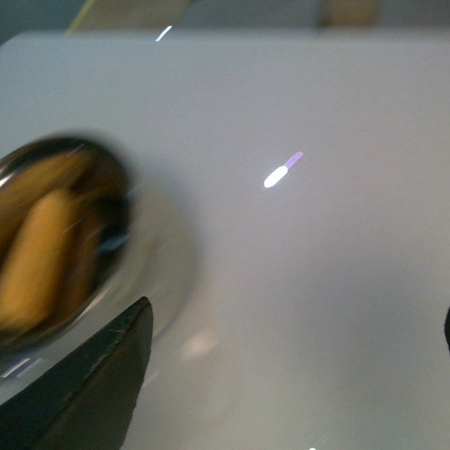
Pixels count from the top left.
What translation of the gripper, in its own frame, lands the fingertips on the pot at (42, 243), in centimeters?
Left 23.4 centimetres, down 12.8 centimetres and forward 23.7 centimetres.
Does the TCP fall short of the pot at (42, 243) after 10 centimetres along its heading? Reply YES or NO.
YES.
